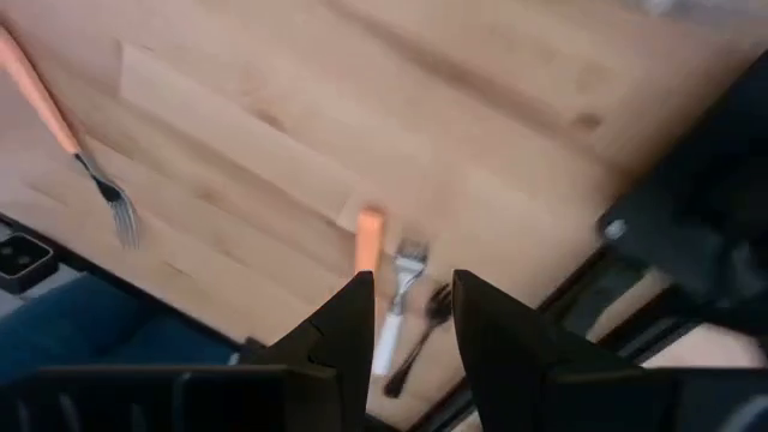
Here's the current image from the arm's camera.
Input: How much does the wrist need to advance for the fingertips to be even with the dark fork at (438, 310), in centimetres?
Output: Approximately 17.3 centimetres.
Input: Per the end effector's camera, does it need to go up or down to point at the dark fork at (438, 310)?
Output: Camera frame says down.
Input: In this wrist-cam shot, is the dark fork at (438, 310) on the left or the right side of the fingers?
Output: I'm going with right.
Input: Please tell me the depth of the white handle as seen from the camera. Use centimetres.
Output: It's about 33.7 centimetres away.
